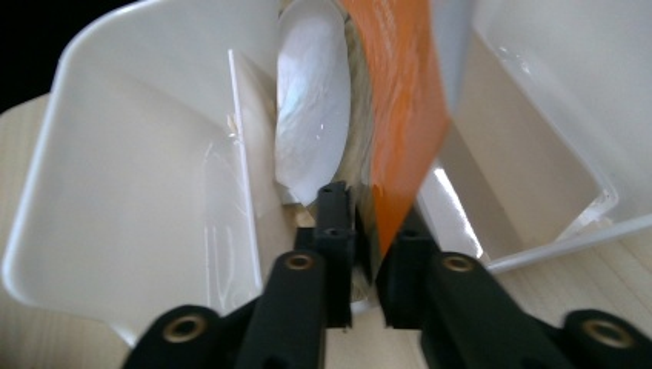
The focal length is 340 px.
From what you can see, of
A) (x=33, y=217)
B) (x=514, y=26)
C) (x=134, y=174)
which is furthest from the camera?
(x=514, y=26)

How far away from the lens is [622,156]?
15.4cm

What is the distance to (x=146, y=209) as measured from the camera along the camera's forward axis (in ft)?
0.504

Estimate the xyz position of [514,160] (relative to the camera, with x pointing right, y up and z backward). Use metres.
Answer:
(0.079, 0.010, -0.140)

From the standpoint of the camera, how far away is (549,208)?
0.125 metres

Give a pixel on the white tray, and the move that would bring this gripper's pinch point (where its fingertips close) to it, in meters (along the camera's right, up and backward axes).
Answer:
[140, 154], offset (-0.100, 0.021, -0.052)

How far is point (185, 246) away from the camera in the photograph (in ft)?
0.563

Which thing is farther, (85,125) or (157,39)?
(157,39)

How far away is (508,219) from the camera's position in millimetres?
157

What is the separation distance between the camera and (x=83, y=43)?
14.3 cm

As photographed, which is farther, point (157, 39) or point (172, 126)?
point (172, 126)

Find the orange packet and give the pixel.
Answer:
(400, 116)

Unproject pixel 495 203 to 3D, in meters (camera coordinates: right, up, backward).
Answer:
(0.083, -0.010, -0.163)

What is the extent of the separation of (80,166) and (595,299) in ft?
0.697

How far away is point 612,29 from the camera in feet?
0.477

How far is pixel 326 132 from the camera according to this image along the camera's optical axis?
0.120m

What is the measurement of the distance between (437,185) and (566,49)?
9.6 cm

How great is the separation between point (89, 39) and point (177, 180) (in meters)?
0.078

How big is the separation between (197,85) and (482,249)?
0.560 feet
